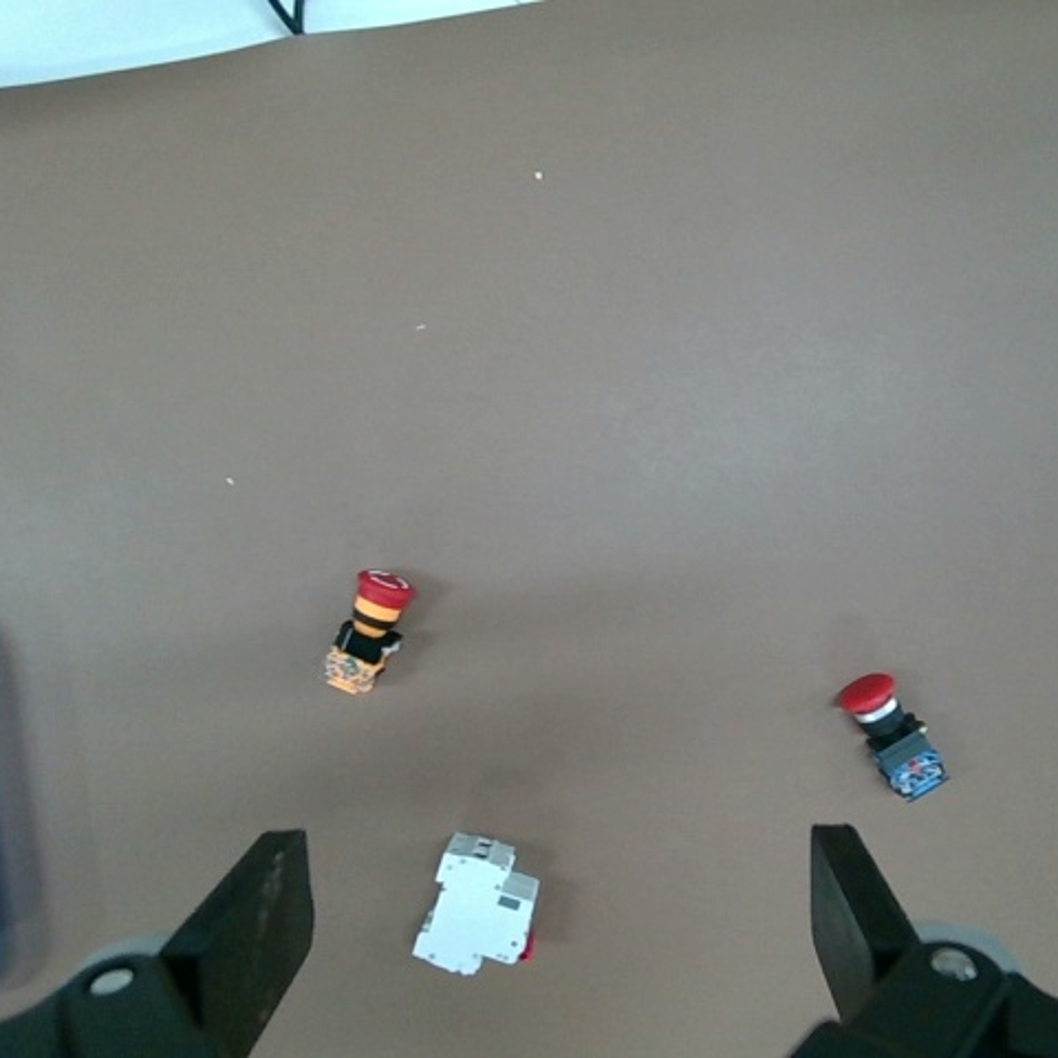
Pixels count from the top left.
Input: teleop here, will the white breaker fit between the pads at 10 centimetres open?
Output: yes
